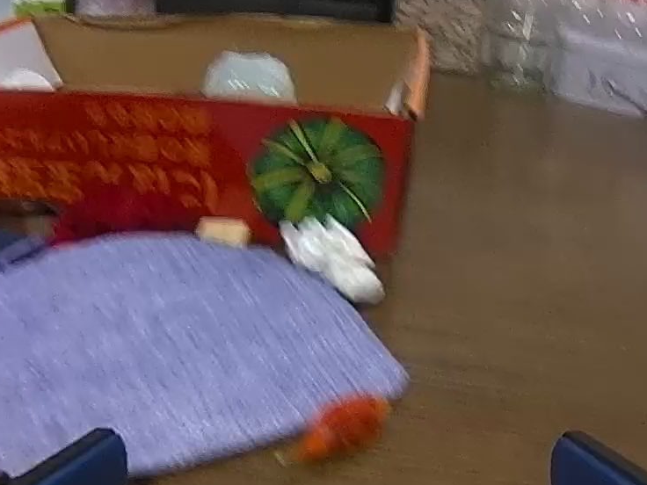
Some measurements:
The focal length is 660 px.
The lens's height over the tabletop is 6 inches.
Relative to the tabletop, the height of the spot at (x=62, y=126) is 2 inches.
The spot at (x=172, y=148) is 2 inches above the tabletop.
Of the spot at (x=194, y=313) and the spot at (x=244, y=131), the spot at (x=244, y=131) is higher.
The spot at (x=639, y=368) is 0 inches above the tabletop.
